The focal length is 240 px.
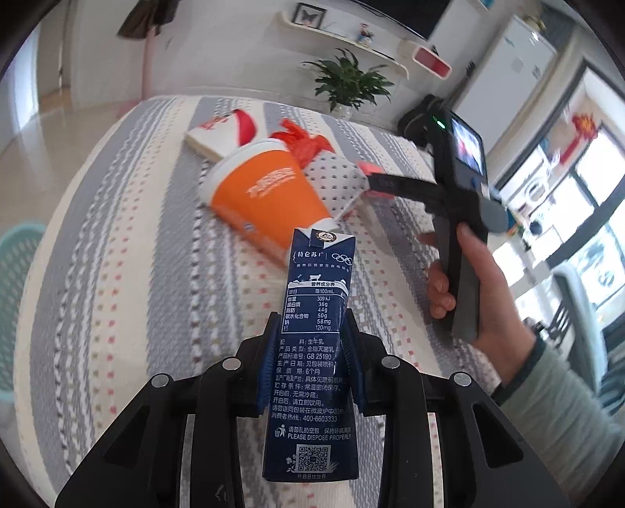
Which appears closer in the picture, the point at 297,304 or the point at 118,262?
the point at 297,304

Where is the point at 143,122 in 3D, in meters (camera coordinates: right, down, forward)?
(-0.254, -0.204, 0.250)

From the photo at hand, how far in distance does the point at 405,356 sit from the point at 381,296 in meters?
0.06

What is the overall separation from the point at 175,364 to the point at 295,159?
211mm

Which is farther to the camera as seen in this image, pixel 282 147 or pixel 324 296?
pixel 282 147

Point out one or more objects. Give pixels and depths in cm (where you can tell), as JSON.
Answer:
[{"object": "orange cup", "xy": [270, 199], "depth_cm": 18.1}, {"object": "dark blue milk carton", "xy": [313, 364], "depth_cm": 9.1}, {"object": "blown-out tall glass windows", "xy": [578, 184]}]

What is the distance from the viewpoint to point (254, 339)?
9.2 centimetres

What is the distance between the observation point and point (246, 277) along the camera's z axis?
0.611ft

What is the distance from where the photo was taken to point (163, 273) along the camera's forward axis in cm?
16.1

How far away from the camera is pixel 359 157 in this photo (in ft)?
1.24

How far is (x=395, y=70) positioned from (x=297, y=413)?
1934 mm

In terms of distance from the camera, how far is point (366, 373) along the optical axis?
74 mm

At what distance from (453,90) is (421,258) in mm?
2084

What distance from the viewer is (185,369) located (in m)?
0.13

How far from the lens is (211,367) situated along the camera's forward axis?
0.238ft

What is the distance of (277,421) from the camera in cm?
7.7

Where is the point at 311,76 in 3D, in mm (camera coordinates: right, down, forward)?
(-10, -1222, 1284)
